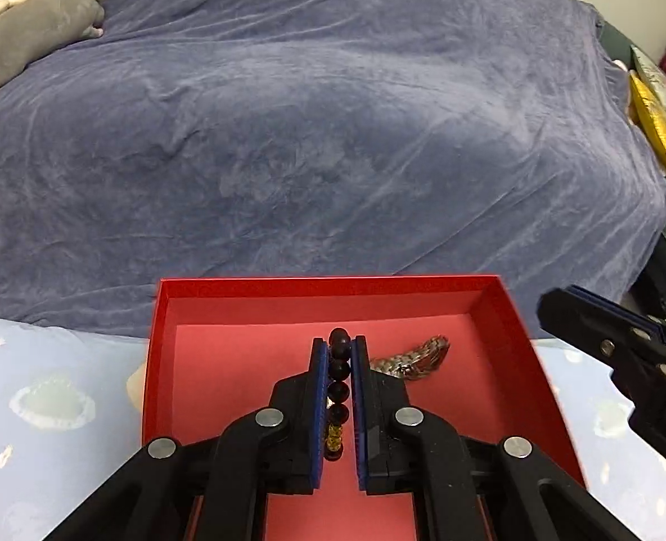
[request] What distance is there between the spot at pixel (x=574, y=515) and the spot at pixel (x=295, y=324)? I need it in centimetres.
[reply] around 21.4 centimeters
[request] how about the spot at pixel (x=170, y=54), is it farther than 120 centimeters from the camera
[reply] no
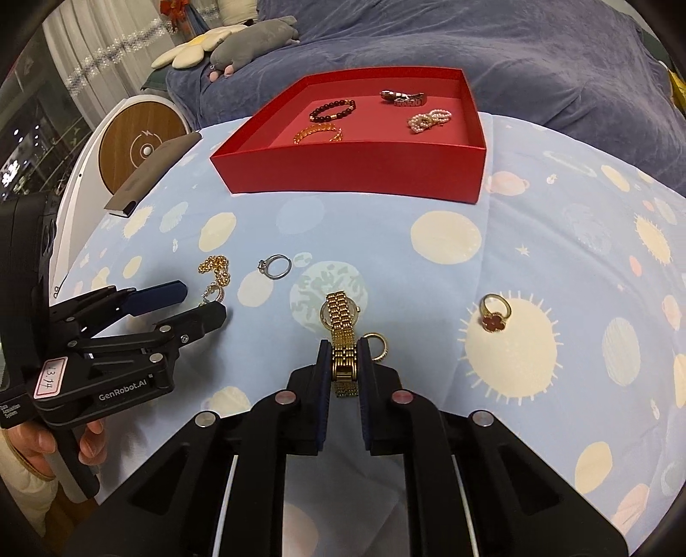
[request] What distance is there between the spot at pixel (x=287, y=309) and the spot at pixel (x=460, y=76)? I need it in centimetres.
[reply] around 35.8 centimeters
[request] how about the spot at pixel (x=169, y=83), is it farther than 33 centimeters from the camera
[reply] yes
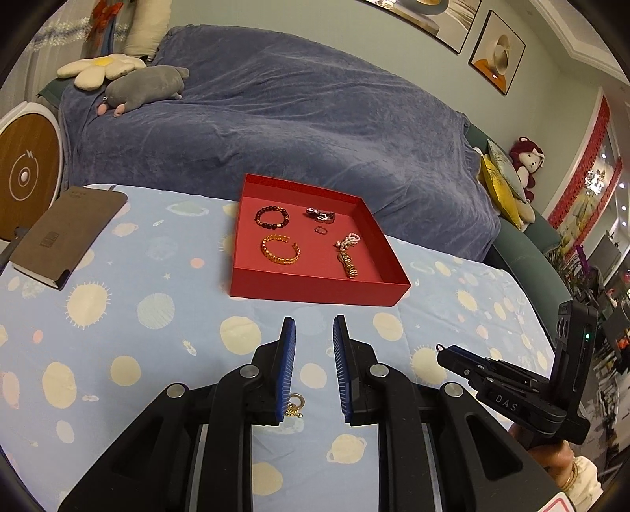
[request] What distance is there between the spot at pixel (x=278, y=201) and the spot at pixel (x=131, y=167)? I need it in centimetres.
[reply] around 67.3 centimeters
[request] how about the spot at pixel (x=109, y=244), is it farther than 50 centimeters from the camera
[reply] no
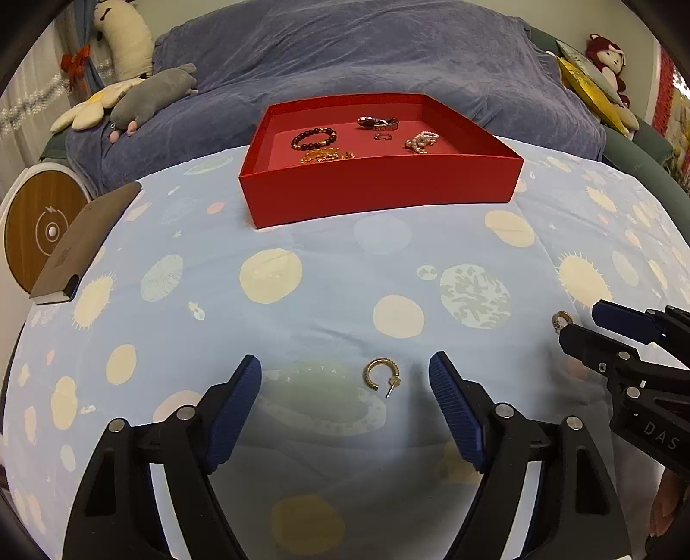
[request] What distance is there between the spot at pixel (x=144, y=415) and the spot at pixel (x=365, y=189)? I need it in centimetres.
[reply] around 22.2 centimeters
[request] how about the spot at pixel (x=457, y=236), is it farther than 30 centimeters from the camera
[reply] no
